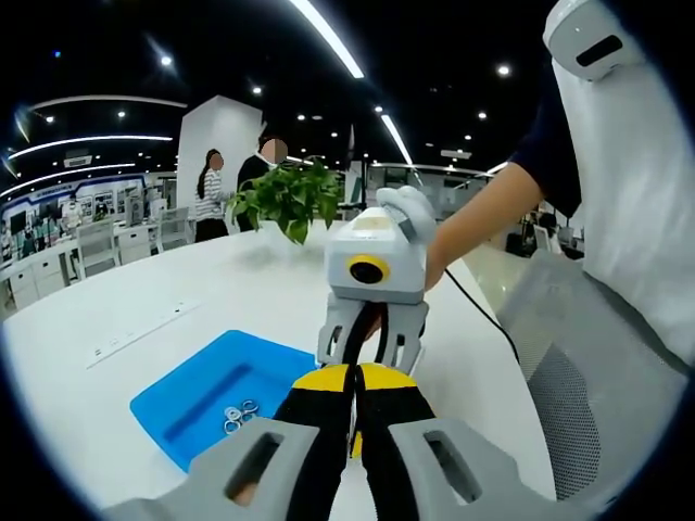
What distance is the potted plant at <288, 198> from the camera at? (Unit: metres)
0.7
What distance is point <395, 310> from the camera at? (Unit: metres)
0.2
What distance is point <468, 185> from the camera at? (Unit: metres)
5.1
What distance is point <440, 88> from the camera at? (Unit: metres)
2.7
